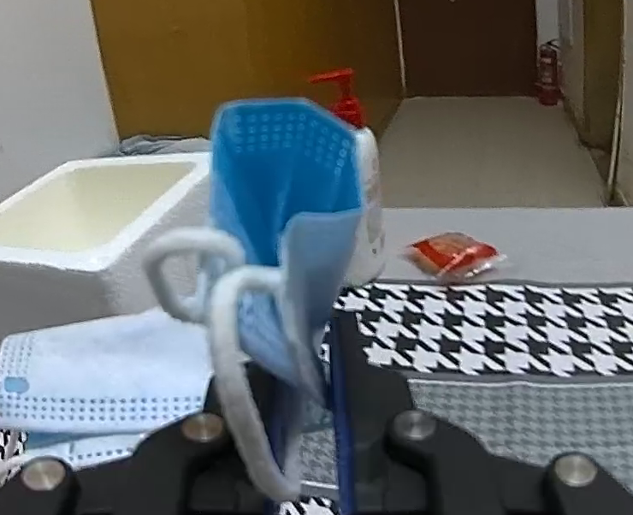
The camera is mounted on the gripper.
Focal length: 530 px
**Range to the point at (120,118)? Answer in a sentence.**
The scene depth at the point at (120,118) is 1.746 metres.

**Could you estimate how far the point at (200,472) is from the camera? Answer in a sentence.**
In camera coordinates, the point at (200,472) has a depth of 0.076 metres.

**How far does the camera sit from the point at (389,438)? Answer in a sentence.**
The point at (389,438) has a depth from the camera of 0.079 metres.

**Give me the direct distance from the point at (389,438) to the point at (564,120). Answer in a sentence.**
The straight-line distance between the point at (389,438) and the point at (564,120) is 3.560 metres.

